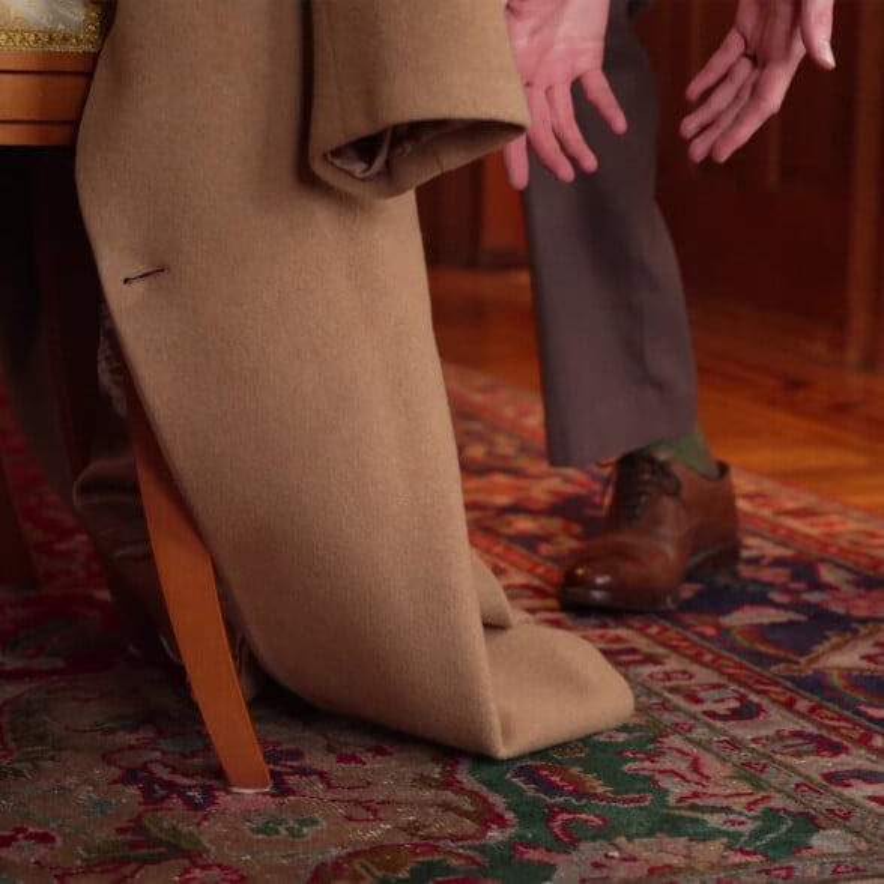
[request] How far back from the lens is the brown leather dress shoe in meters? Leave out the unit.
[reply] 3.13
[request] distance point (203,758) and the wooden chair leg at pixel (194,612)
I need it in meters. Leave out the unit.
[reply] 0.18
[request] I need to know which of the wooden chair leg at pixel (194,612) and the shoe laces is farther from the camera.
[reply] shoe laces
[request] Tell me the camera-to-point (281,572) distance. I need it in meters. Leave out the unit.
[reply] 2.47
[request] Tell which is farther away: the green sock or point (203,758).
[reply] green sock
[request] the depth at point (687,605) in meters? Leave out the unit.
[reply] 3.09
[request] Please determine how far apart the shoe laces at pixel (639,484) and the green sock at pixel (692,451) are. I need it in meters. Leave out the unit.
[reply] 0.10
